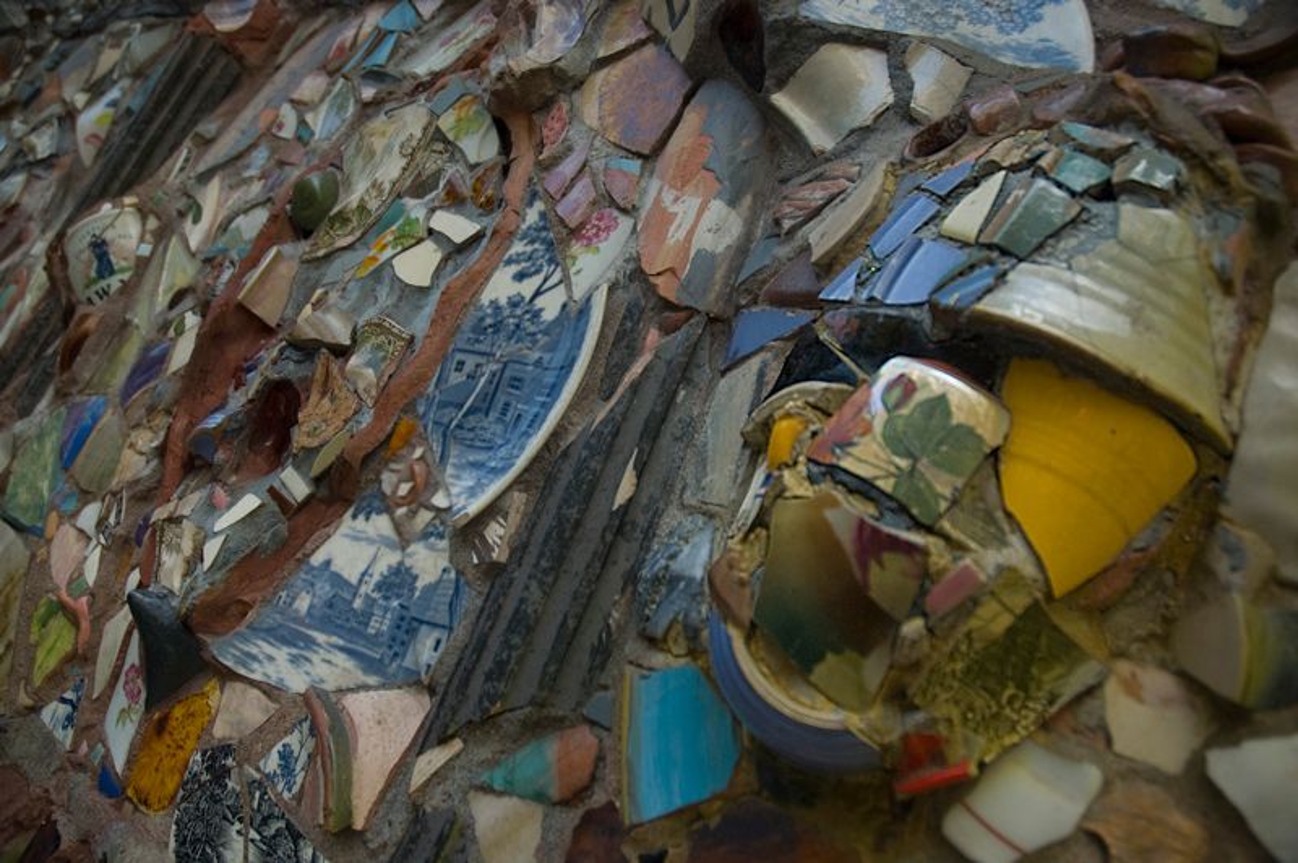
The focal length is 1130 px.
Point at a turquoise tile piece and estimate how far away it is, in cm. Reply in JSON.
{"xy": [674, 742], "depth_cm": 58.3}
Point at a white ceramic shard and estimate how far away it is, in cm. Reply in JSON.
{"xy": [838, 99], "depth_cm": 70.6}
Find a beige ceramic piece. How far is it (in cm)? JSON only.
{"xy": [1126, 312], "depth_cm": 49.9}
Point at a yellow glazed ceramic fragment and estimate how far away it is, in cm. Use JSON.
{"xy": [1084, 469], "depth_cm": 49.9}
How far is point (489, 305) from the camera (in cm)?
79.5
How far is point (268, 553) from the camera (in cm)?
78.8
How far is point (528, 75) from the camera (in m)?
0.868
